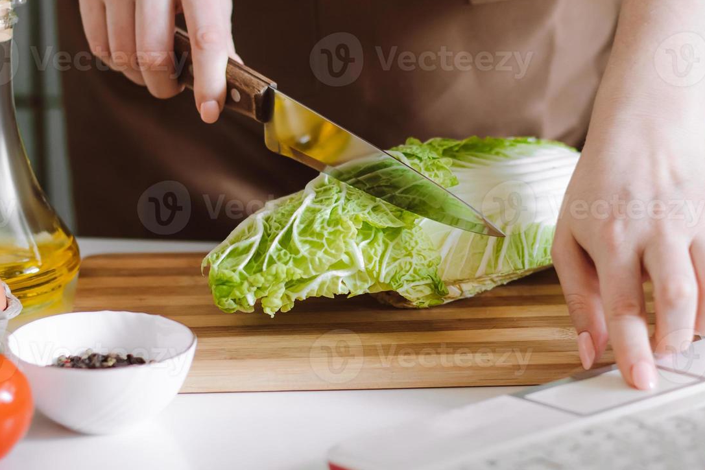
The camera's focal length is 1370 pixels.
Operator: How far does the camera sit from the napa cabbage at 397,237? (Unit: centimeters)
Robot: It's roughly 99.2 centimeters from the lens.
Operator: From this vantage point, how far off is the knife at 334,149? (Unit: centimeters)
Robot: It's roughly 96.0 centimeters from the lens.
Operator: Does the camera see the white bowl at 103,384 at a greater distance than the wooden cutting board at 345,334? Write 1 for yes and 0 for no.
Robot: 0
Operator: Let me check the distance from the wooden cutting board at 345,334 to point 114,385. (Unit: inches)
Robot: I'd say 8.6 inches.
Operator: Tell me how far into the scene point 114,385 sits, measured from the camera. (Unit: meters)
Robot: Looks like 0.794 meters.
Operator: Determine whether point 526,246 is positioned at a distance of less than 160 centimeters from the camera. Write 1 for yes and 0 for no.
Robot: 1
